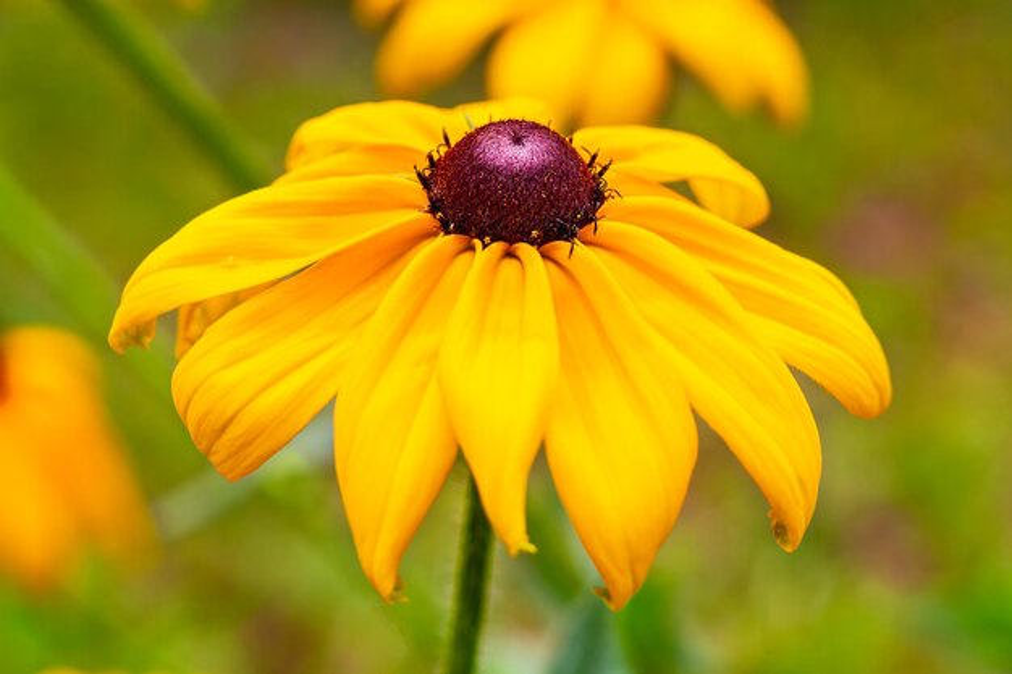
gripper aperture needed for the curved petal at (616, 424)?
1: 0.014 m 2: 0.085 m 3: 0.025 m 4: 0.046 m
1: 0.014 m
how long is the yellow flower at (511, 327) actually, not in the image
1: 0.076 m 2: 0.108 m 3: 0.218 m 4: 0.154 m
1: 0.076 m
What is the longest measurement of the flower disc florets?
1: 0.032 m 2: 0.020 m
2: 0.020 m
